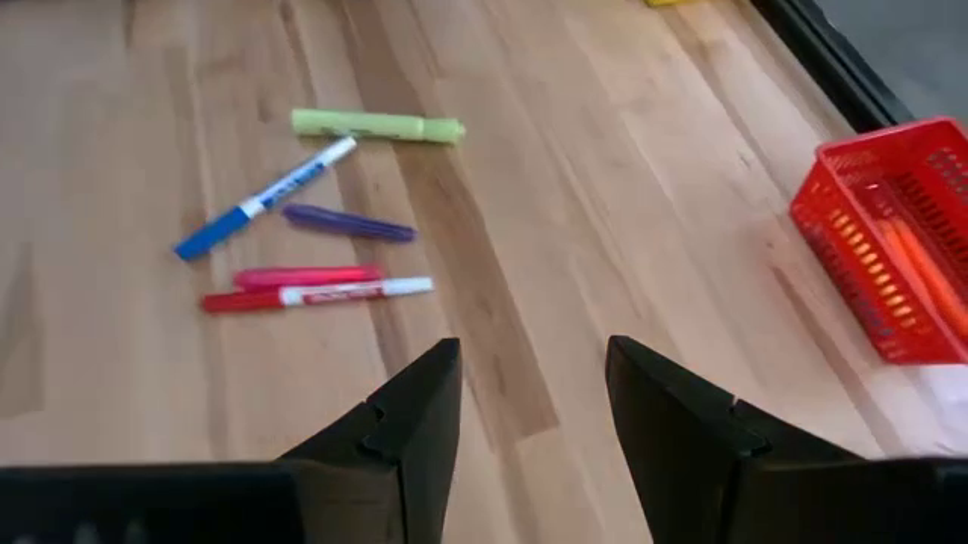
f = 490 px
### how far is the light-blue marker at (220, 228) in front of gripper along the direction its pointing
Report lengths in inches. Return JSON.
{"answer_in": 8.1}

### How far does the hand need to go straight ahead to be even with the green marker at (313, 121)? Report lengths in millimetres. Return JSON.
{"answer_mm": 269}

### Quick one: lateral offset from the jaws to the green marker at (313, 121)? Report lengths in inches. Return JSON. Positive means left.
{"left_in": 5.5}

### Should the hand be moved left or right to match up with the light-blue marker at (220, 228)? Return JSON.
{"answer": "left"}

